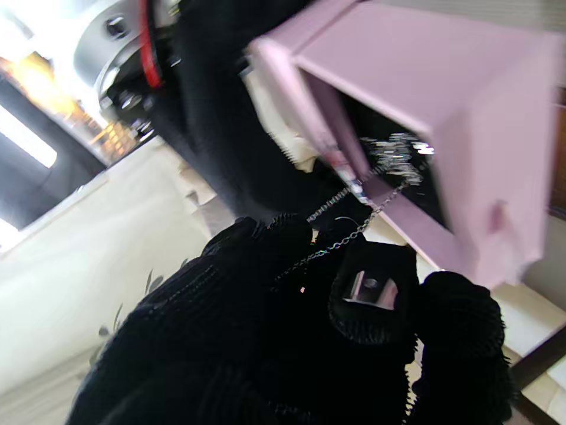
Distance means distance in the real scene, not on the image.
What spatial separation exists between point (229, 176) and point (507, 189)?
110mm

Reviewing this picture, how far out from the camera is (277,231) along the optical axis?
0.327 ft

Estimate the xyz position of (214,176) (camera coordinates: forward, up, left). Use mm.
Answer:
(160, 17, 34)

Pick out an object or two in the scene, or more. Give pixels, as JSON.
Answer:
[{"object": "fine silver chain necklace", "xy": [395, 163]}]

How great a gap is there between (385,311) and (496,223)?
0.04 metres

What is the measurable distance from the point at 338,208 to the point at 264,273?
0.09m

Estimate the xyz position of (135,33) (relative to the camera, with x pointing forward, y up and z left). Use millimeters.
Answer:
(156, 86, 71)

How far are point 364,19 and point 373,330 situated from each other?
0.290ft

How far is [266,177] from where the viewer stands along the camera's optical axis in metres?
0.16

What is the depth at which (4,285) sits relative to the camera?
0.83 m

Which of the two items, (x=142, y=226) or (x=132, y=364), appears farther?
(x=142, y=226)

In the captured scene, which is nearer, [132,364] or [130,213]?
[132,364]

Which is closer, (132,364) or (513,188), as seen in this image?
(132,364)

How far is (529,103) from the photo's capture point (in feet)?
0.22

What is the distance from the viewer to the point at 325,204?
0.17 m

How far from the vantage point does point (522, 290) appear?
409 millimetres

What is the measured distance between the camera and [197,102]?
14.6cm

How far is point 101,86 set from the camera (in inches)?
6.48
